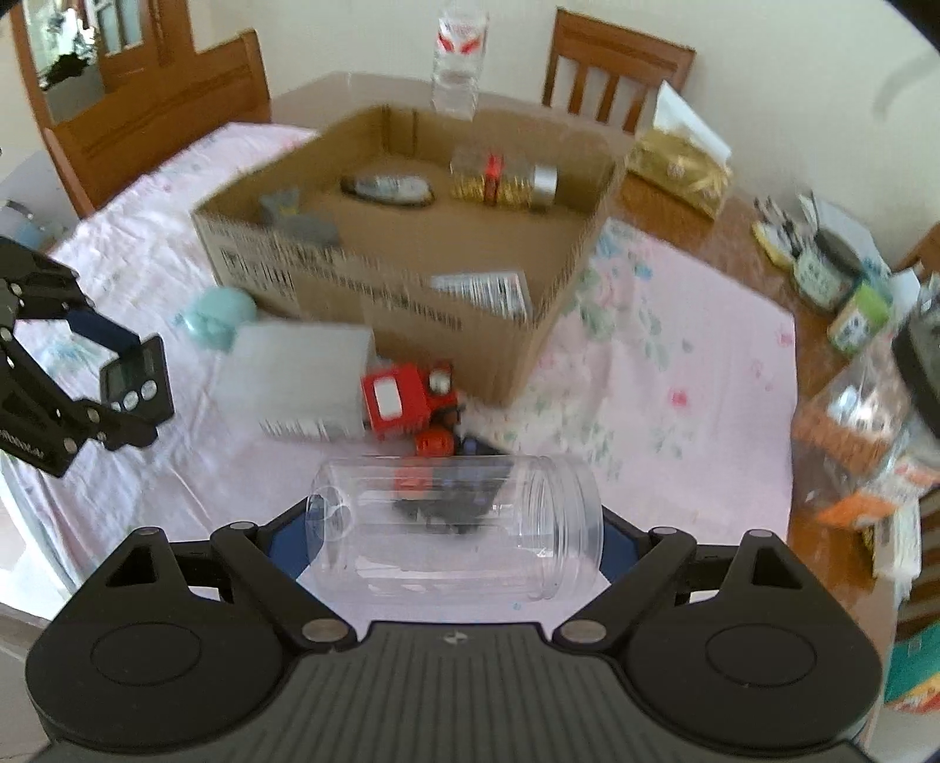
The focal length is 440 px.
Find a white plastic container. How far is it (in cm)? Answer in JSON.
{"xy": [403, 531], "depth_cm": 11.4}
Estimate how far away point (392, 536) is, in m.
0.114
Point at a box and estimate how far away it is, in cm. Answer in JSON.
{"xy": [373, 282], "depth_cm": 21.8}
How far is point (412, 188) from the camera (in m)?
0.348
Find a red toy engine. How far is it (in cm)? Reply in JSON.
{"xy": [409, 398], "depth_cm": 20.7}
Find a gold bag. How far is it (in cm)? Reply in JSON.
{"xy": [661, 157], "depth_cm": 41.6}
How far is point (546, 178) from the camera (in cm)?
32.9
